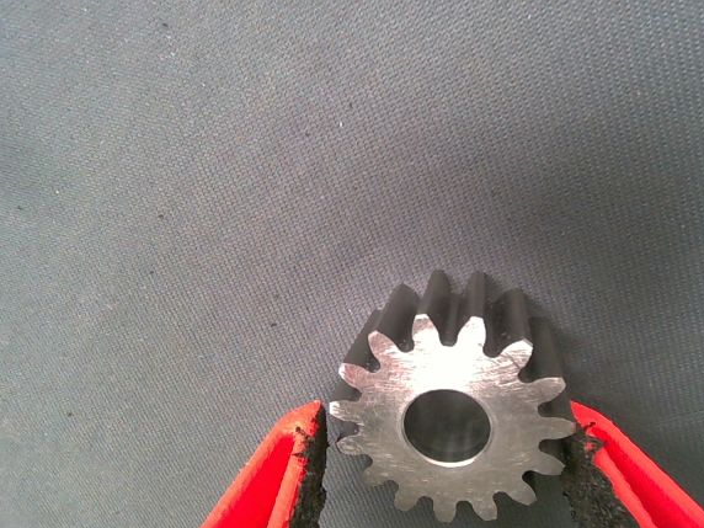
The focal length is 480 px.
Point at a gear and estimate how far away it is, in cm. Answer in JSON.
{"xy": [447, 416], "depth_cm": 9.2}
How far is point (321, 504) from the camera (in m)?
0.086
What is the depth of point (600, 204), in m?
0.088
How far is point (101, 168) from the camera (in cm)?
10.0
